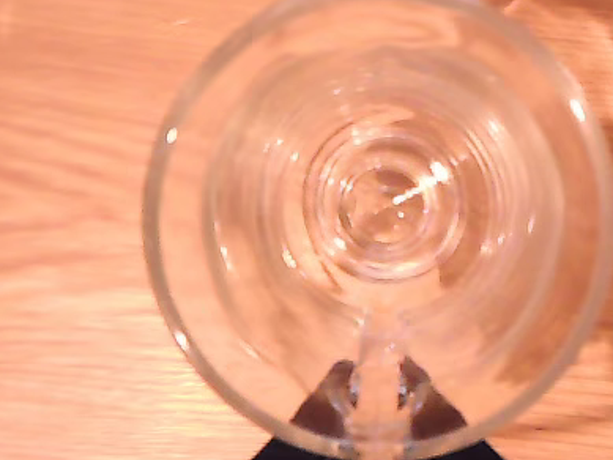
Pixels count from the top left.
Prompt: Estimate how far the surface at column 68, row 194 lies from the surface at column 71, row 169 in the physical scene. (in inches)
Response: 0.3 in

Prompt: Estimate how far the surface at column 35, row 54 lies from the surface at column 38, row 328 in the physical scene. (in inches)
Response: 3.3 in

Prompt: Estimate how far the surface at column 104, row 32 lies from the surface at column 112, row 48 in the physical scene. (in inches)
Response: 0.2 in

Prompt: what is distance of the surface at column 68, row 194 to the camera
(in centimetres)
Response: 22.4 cm

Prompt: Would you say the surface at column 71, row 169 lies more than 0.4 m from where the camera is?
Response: no

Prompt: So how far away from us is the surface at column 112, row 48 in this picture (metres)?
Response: 0.220 m

